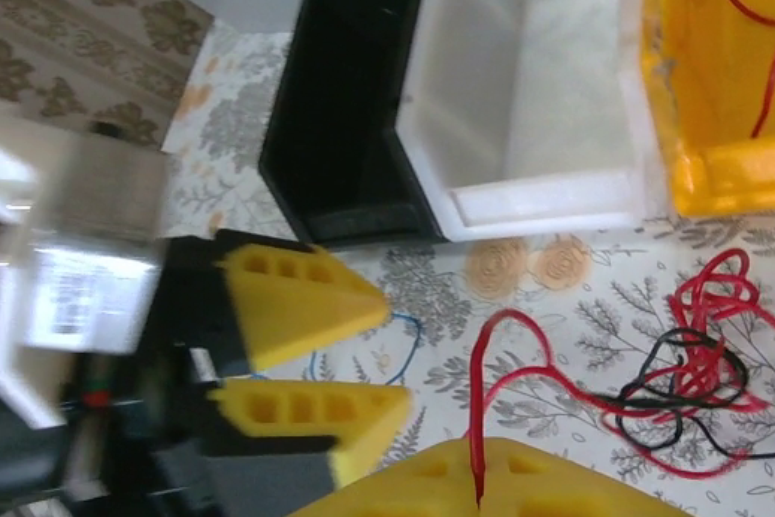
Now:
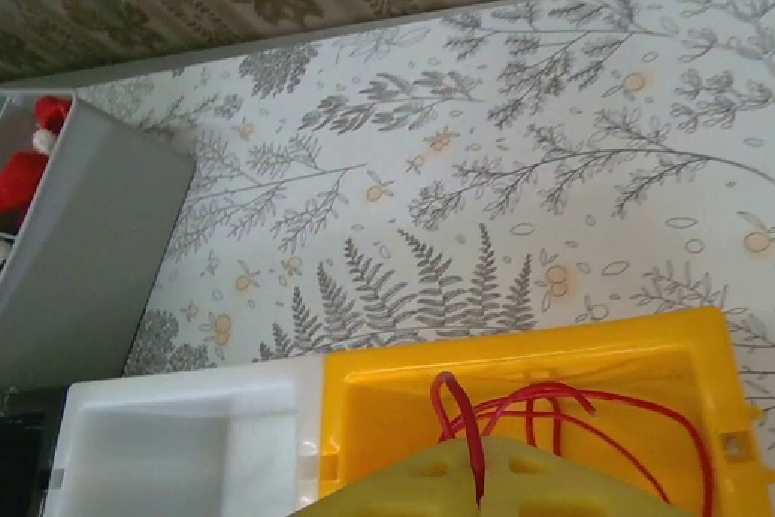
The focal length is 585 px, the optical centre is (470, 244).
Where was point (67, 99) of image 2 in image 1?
out of view
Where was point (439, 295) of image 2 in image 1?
out of view
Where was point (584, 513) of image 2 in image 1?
on the gripper
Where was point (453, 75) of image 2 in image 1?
out of view
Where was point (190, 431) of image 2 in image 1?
out of view
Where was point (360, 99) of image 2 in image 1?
out of view
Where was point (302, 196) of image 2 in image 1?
out of view
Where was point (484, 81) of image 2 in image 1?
out of view
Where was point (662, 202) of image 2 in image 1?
out of view
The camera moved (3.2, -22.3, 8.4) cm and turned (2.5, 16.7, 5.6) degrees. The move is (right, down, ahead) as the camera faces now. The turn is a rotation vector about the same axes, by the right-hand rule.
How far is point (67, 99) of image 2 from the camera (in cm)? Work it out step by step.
In image 1: out of view, so can't triangulate
Depth ≈ 29.2 cm
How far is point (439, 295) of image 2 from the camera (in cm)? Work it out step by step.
In image 1: out of view, so can't triangulate
Depth ≈ 26.7 cm
